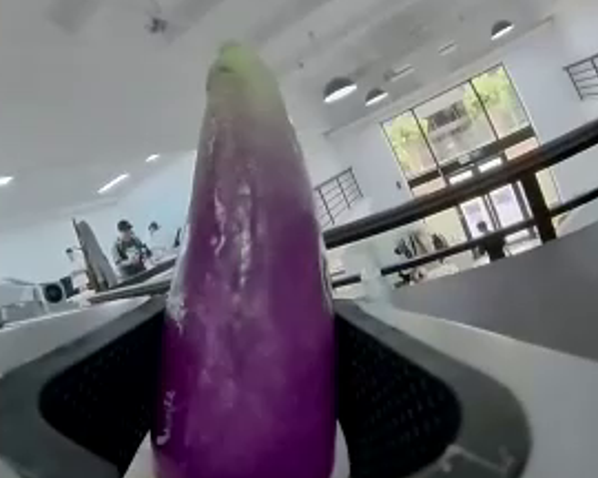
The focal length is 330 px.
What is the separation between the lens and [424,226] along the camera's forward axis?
8274 millimetres

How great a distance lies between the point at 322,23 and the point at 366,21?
916 millimetres

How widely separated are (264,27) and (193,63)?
1185mm

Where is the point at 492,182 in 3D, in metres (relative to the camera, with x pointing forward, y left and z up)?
(1.131, -0.693, 0.169)

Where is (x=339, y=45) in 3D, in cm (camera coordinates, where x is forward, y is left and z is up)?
(531.6, -82.5, 338.6)

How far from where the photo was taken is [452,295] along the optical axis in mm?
1031

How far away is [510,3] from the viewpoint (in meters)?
5.200

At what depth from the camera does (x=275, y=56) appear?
4999 mm

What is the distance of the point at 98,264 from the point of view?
2848mm

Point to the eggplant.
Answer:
[246,341]

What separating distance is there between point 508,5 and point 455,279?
7.266 meters

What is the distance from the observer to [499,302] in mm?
867

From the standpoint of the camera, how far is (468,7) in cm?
534.0

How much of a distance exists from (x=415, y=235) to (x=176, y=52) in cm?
680.1

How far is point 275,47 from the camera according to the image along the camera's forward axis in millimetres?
4717
